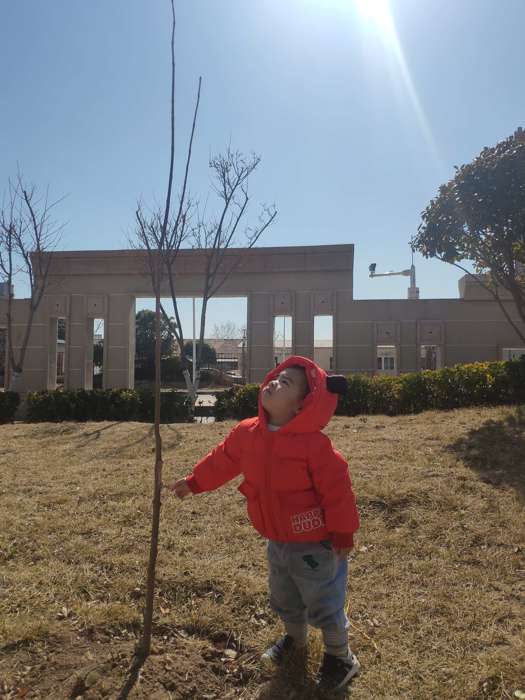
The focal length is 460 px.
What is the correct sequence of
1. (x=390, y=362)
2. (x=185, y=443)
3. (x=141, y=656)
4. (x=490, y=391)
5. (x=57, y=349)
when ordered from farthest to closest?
(x=390, y=362) → (x=57, y=349) → (x=490, y=391) → (x=185, y=443) → (x=141, y=656)

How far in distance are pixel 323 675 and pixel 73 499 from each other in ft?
9.60

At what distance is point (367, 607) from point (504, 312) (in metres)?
6.40

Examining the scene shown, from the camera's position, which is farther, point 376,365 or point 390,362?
point 390,362

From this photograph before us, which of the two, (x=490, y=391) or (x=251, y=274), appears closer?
(x=490, y=391)

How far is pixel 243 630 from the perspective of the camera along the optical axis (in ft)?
7.50

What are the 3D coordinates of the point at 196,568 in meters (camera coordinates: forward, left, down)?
(2.83, 0.40, 1.34)

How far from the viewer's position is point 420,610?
2.45 metres

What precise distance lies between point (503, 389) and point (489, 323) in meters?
5.93

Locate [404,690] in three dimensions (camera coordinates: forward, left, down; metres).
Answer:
(1.88, -0.58, 1.38)

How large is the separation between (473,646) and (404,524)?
1.35 metres

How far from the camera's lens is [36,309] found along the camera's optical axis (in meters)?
13.2

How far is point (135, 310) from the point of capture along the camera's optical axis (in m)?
14.0

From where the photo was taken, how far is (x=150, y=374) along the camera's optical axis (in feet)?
82.3

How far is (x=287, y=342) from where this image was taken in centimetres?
3655

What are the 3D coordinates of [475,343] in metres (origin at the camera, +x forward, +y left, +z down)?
(12.57, -5.77, -0.18)

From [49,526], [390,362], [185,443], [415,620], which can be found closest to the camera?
[415,620]

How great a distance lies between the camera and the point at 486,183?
6.29 m

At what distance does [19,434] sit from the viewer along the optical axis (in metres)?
7.25

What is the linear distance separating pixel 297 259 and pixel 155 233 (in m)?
6.79

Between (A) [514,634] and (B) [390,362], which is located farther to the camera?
(B) [390,362]

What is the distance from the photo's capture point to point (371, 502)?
3.85 m

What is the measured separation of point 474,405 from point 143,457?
5182mm
